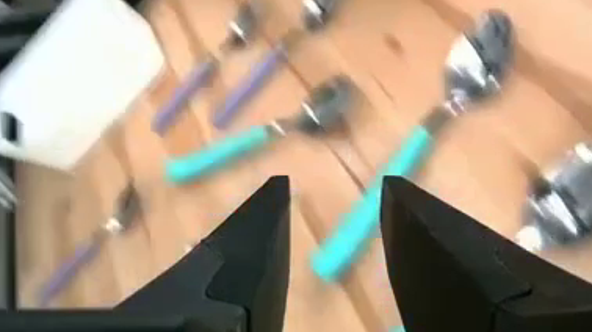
### is the teal handle near x=194, y=165 left of the jaws
(Y/N)
Y

### L/R offset to the spoon near x=480, y=57 from the tips in centimetres? Roughly is fine. Digits only. Positive means right.
+10

### Is the gripper going to be short of the spoon near x=480, y=57 even after moving 10 centimeters in the direction it points? (Y/N)
Y

### In the approach direction, what's the distance between the fingertips and the teal handle near x=194, y=165 in centimetres? Roughly is fine. Digits only.
29

